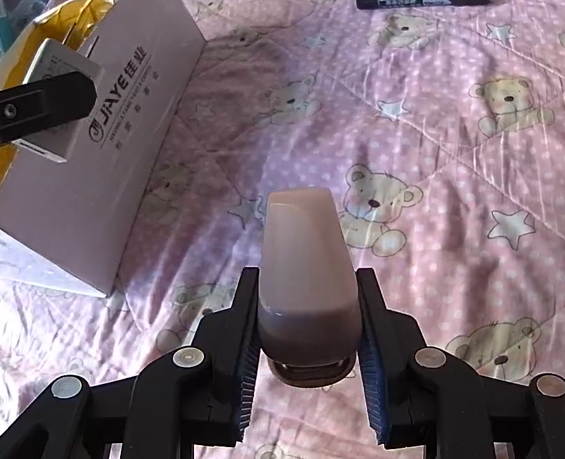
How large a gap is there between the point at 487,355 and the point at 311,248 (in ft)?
0.48

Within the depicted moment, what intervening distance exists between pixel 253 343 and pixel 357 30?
0.34 meters

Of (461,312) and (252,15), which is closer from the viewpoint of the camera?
(461,312)

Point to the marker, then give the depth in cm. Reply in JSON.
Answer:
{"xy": [423, 0], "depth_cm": 32.6}

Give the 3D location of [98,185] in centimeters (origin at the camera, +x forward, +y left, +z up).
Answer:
(28.8, 14.1, 3.0)

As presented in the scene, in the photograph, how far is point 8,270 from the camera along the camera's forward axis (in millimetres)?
325

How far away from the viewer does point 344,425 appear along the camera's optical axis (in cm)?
19.6

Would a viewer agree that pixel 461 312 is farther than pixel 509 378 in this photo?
Yes

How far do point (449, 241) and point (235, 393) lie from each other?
184mm

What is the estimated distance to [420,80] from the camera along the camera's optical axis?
29.1 cm

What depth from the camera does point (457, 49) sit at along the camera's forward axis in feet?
0.96

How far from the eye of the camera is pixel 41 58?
127mm

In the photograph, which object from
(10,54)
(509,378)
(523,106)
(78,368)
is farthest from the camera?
(10,54)

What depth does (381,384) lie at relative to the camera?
2.94 inches

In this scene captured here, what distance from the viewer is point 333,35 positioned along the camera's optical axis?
352mm

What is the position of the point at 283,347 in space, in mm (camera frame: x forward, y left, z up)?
(91, 0, -27)

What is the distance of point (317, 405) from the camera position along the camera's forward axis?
206 millimetres

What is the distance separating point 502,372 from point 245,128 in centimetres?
26.3
